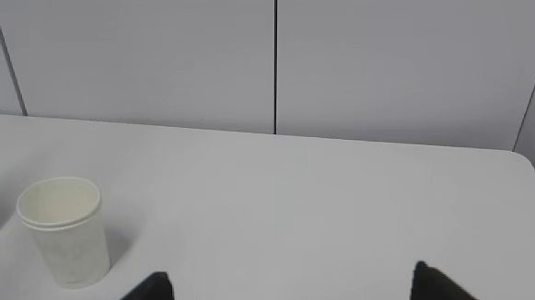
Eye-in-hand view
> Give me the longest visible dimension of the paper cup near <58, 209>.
107 millimetres
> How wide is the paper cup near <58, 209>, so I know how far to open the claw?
59 millimetres
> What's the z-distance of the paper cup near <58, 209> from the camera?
446 millimetres
